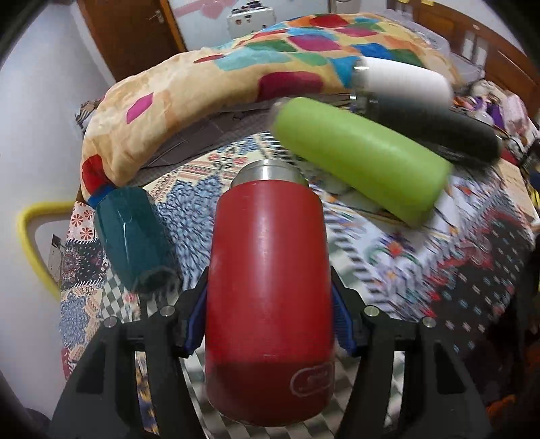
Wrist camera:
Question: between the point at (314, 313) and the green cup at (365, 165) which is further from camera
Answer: The green cup at (365, 165)

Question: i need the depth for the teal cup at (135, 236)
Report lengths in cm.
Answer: 14.1 centimeters

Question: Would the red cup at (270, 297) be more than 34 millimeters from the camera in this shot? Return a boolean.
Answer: True

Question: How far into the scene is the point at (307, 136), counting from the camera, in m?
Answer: 0.172 meters

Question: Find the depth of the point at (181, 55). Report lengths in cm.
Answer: 63.0 centimeters

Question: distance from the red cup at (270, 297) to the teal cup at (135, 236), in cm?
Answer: 13.0 centimeters

